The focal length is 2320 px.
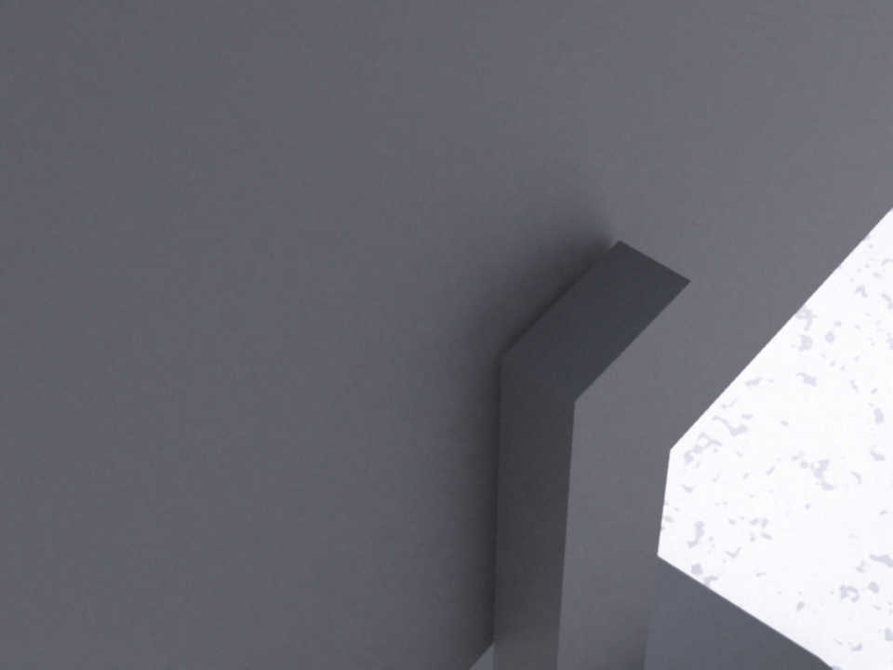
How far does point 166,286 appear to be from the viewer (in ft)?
1.56

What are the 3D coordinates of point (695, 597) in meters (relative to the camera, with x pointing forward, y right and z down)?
(0.905, 0.097, 0.103)

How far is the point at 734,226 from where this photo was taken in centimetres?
74.0

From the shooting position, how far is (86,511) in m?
0.50

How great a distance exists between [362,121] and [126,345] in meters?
0.08

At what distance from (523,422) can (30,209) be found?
249 mm

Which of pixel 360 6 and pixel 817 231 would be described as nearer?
pixel 360 6

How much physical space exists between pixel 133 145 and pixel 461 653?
326 millimetres

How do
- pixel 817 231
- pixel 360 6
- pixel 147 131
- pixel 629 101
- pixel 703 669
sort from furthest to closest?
pixel 703 669 → pixel 817 231 → pixel 629 101 → pixel 360 6 → pixel 147 131

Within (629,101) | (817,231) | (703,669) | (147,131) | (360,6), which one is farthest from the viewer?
(703,669)

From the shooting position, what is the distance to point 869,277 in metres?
1.02

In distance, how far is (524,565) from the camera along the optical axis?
70.0 centimetres

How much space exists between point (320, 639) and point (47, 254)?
224 mm

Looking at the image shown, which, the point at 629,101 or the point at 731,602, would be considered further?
the point at 731,602

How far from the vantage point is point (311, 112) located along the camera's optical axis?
0.49m

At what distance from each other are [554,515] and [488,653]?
0.23m

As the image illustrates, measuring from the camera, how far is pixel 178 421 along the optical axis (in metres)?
0.51

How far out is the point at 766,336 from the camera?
0.82m

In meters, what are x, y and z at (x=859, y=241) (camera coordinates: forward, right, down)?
(0.860, 0.153, -0.035)

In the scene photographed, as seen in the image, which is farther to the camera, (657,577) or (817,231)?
(657,577)

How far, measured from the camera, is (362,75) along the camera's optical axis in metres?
0.50

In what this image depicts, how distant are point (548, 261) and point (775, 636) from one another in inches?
12.26

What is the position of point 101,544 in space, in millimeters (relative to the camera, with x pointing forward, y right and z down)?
(508, -76, 46)
